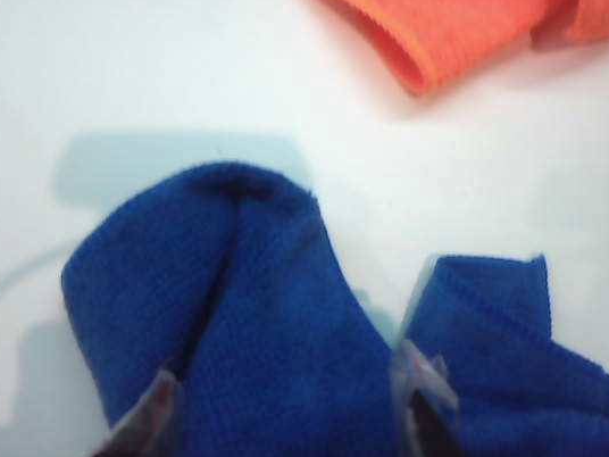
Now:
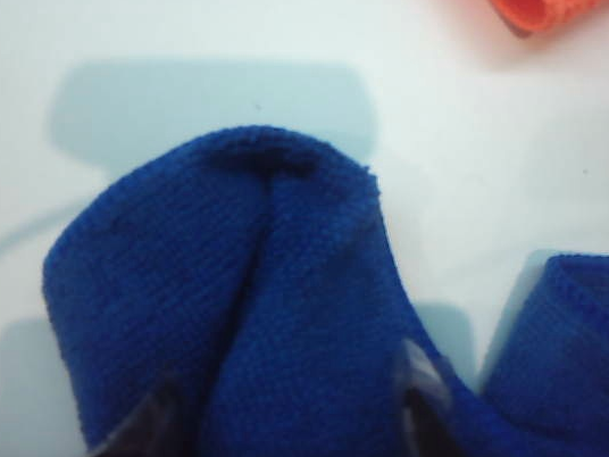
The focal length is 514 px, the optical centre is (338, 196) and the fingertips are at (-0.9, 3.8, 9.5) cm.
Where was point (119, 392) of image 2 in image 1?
[128, 360]
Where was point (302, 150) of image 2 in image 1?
[262, 179]
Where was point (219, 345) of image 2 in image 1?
[198, 322]
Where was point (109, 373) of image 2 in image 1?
[119, 345]
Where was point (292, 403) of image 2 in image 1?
[251, 364]
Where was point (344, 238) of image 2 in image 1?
[293, 244]
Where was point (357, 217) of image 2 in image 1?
[302, 229]
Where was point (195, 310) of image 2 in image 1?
[181, 295]
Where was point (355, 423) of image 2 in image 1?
[301, 377]
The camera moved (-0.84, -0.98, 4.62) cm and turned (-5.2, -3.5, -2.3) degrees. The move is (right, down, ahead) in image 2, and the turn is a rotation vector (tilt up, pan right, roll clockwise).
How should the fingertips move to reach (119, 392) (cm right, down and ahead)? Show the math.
Same point in image 1: (128, 360)
Lens distortion: small
Corrected for the turn = (128, 360) rotated by (5.2, 3.5, 2.3) degrees = (163, 299)
Shift in y = 299 − 392 = -93 px
Pixels from centre = 299 − 196 = 103 px
Depth = (focal length × move down − pixels from centre × move ahead) / shift = (514 × (-0.98) − 103 × 4.62) / (-93) = (-503.72 − 475.86) / (-93) = -979.58 / (-93) = 10.5 cm
Right of the camera = (x − centre x) × depth / focal length = (119 − 338) × 10.5 / 514 = -4.5 cm
Down from the camera = (y − centre y) × depth / focal length = (392 − 196) × 10.5 / 514 = 4.0 cm
Offset = (right, down, depth) − fingertips = (-4.5, 4.0, 10.5) − (-0.9, 3.8, 9.5) = (-3.6, 0.2, 1.0) cm
Is that point where the fingertips would close? maybe
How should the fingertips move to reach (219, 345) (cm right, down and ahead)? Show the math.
Same point in image 1: (198, 322)
Lens distortion: small
Corrected for the turn = (198, 322) rotated by (5.2, 3.5, 2.3) degrees = (229, 267)
Shift in y = 267 − 345 = -78 px
Pixels from centre = 267 − 196 = 71 px
Depth = (focal length × move down − pixels from centre × move ahead) / shift = (514 × (-0.98) − 71 × 4.62) / (-78) = (-503.72 − 328.02) / (-78) = -831.74 / (-78) = 10.7 cm
Right of the camera = (x − centre x) × depth / focal length = (219 − 338) × 10.7 / 514 = -2.5 cm
Down from the camera = (y − centre y) × depth / focal length = (345 − 196) × 10.7 / 514 = 3.1 cm
Offset = (right, down, depth) − fingertips = (-2.5, 3.1, 10.7) − (-0.9, 3.8, 9.5) = (-1.6, -0.7, 1.2) cm
Is that point where the fingertips would close? maybe
